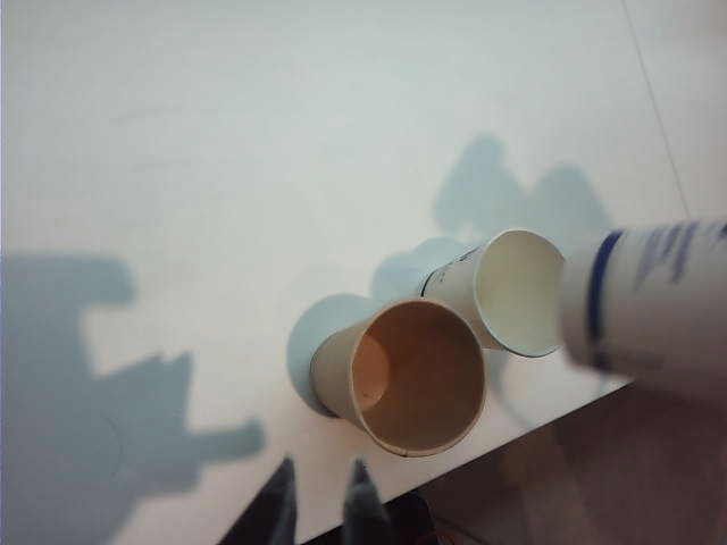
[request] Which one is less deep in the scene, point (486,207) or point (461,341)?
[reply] point (461,341)
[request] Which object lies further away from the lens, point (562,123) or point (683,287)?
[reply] point (562,123)
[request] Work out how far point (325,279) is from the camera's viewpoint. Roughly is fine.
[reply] about 0.33 m
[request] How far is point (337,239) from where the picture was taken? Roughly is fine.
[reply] about 0.34 m
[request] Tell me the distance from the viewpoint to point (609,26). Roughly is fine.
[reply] about 0.49 m
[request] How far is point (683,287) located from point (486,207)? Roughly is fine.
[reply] about 0.24 m
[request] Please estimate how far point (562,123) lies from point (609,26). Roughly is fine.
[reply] about 0.13 m
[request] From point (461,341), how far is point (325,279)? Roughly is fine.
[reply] about 0.10 m
